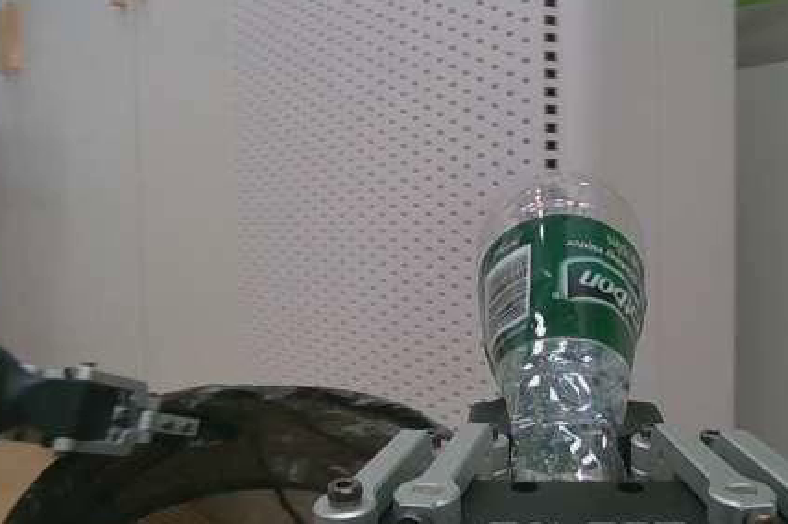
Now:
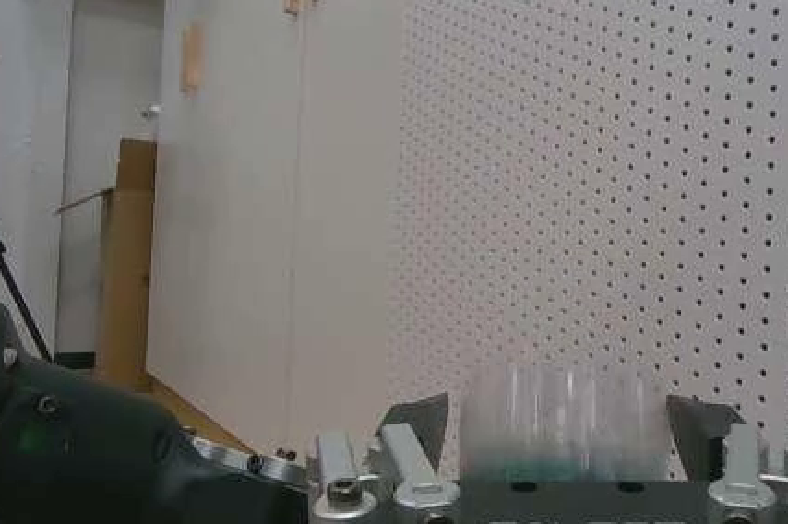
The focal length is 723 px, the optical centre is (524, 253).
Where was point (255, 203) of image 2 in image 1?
[95, 192]
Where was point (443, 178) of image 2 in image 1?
[276, 174]
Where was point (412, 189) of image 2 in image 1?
[249, 183]
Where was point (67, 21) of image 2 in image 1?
out of view
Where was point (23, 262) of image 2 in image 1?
out of view
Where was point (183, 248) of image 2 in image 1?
[18, 237]
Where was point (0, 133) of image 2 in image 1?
out of view
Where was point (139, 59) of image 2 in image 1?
out of view
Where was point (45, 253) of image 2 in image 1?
out of view
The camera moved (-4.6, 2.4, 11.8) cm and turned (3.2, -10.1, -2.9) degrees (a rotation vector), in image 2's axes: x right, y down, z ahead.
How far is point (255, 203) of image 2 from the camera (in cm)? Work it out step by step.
Same point in image 1: (95, 192)
Lens distortion: small
Without the rotation = (95, 192) rotated by (-3.2, 10.1, 2.9) degrees = (256, 219)
Disparity in y = 219 − 203 = 16 px
Pixels from centre = 219 − 253 = -34 px
Depth = (focal length × move down − pixels from centre × move ahead) / disparity = (723 × 2.4 − (-34) × 11.8) / 16 = (1735.2 − (-401.2)) / 16 = 2136.4 / 16 = 133.5 cm
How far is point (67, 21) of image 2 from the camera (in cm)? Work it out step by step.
Same point in image 1: out of view, so can't triangulate
Depth ≈ 230.0 cm
